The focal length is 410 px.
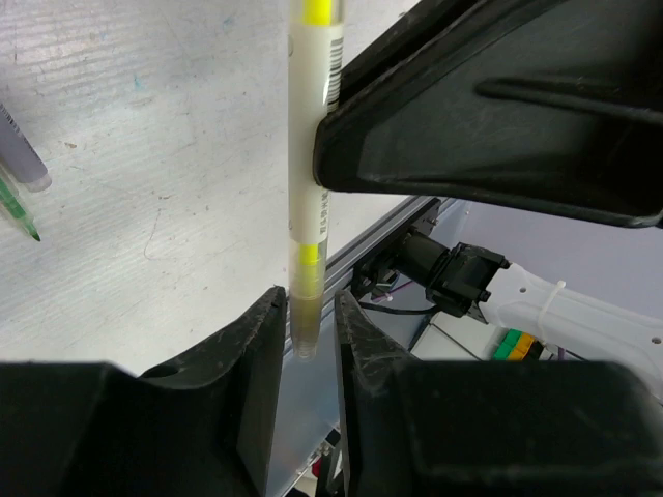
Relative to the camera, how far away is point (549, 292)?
429mm

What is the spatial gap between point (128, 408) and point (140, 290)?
0.221 meters

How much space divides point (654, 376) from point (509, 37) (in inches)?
15.83

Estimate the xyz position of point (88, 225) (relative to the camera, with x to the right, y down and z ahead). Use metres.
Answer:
(-0.115, -0.013, 0.197)

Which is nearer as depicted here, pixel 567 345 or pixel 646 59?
pixel 646 59

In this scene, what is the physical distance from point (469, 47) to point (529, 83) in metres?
0.016

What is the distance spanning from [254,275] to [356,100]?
0.884ft

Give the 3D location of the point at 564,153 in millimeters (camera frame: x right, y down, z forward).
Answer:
(54, -22, 91)

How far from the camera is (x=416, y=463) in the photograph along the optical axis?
0.106ft

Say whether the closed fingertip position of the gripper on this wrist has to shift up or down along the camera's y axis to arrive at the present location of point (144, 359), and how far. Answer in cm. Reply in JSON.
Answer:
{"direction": "down", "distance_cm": 5.7}

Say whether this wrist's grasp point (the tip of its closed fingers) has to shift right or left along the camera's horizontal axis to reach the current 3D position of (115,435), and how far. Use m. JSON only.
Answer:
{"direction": "left", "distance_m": 0.016}

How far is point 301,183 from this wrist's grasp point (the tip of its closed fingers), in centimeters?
7.0

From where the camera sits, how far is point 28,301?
0.193 metres

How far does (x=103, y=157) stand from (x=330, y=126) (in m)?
0.152

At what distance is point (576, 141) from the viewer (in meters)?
0.089

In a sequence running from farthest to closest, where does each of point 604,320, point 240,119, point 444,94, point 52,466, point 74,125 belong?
point 604,320 > point 240,119 > point 74,125 > point 444,94 > point 52,466

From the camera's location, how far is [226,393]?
70 mm

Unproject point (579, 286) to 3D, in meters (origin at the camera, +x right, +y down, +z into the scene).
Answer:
(0.455, 0.060, 0.716)

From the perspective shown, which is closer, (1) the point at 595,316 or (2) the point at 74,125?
(2) the point at 74,125

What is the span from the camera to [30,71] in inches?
5.87

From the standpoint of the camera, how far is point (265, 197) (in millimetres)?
294

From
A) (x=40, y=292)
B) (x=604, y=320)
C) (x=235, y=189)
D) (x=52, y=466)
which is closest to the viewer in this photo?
(x=52, y=466)

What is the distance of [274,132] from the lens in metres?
0.267

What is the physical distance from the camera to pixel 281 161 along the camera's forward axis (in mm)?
288

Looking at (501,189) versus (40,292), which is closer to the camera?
(501,189)

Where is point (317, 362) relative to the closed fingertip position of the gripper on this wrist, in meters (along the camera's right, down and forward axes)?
(-0.003, 0.136, 0.412)

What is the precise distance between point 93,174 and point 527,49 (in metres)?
0.183
